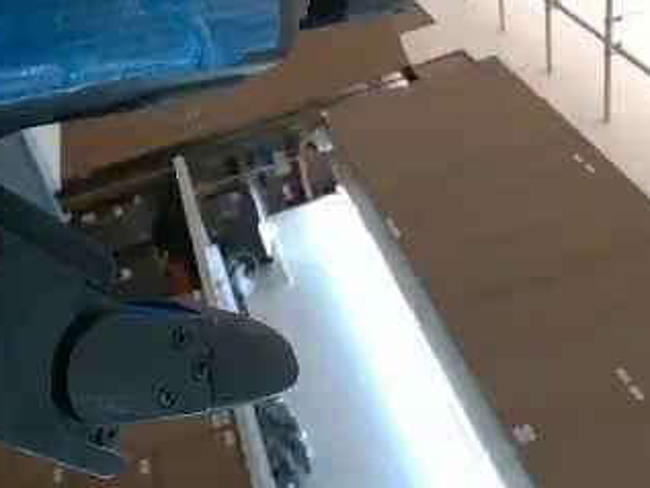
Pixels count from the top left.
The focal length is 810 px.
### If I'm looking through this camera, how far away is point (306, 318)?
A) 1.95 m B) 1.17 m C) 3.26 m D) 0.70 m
C

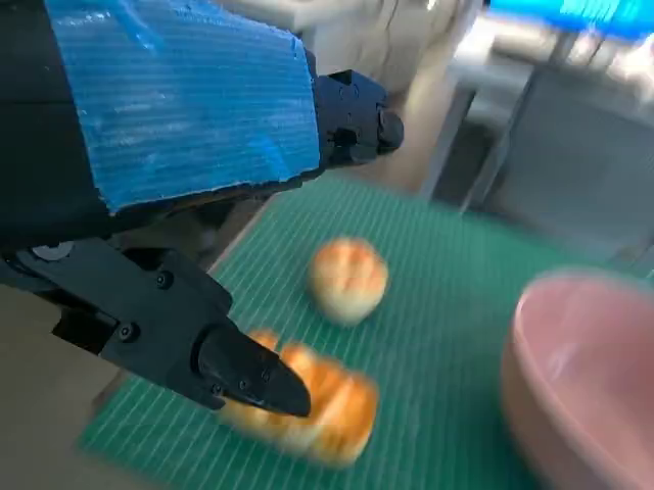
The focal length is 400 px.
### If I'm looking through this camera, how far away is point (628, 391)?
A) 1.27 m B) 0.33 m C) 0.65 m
B

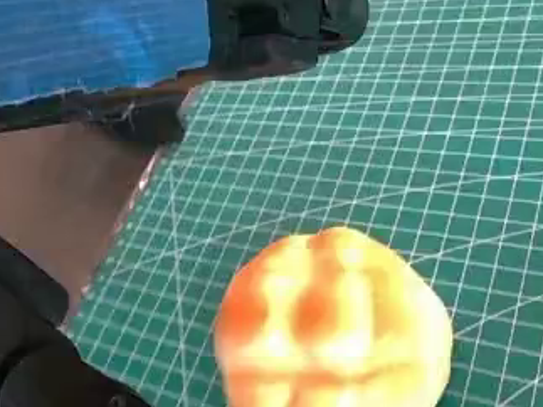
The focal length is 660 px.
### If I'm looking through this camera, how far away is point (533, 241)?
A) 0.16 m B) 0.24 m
B

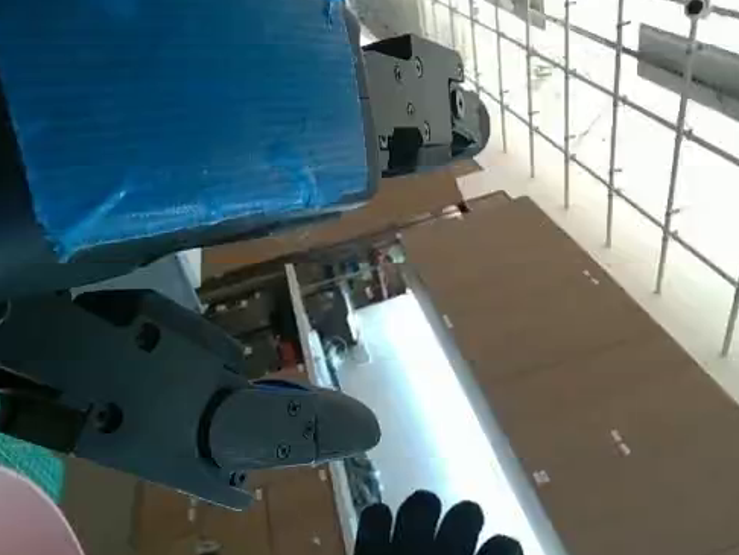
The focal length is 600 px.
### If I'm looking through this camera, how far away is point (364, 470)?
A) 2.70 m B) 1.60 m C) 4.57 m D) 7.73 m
A

